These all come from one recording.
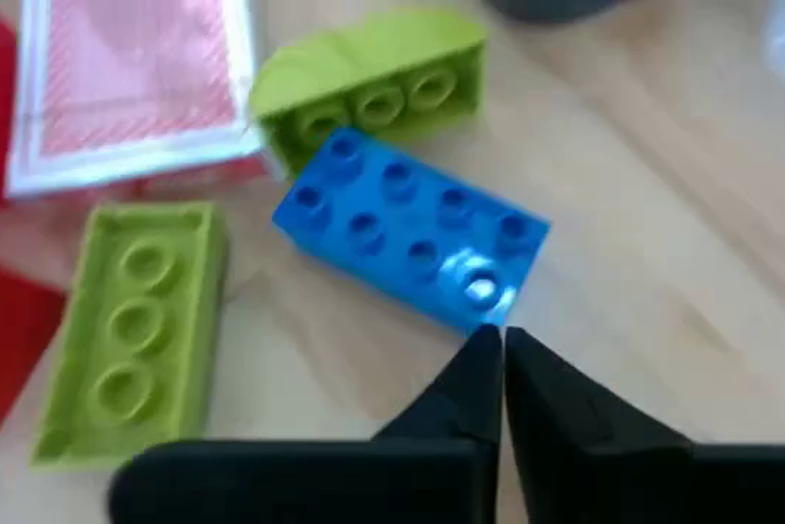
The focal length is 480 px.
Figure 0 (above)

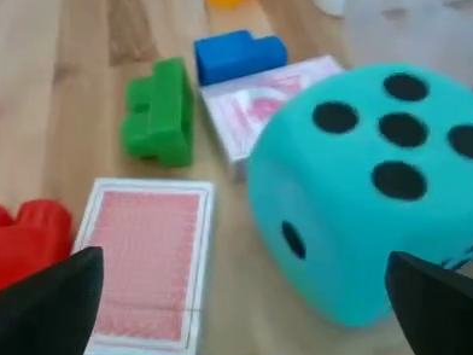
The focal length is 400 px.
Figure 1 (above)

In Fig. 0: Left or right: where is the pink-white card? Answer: left
